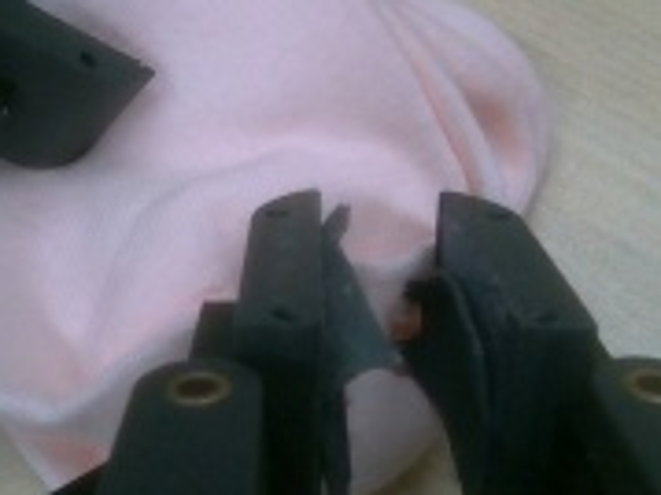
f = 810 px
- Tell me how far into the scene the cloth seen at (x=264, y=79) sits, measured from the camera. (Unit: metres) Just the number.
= 0.107
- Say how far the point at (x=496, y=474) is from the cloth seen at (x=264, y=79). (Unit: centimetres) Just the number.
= 5.9
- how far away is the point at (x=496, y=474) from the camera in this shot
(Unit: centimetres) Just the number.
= 7.4
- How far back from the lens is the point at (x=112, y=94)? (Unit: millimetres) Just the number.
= 104
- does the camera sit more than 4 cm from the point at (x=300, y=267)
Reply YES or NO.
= YES
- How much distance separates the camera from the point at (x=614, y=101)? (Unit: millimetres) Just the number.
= 129
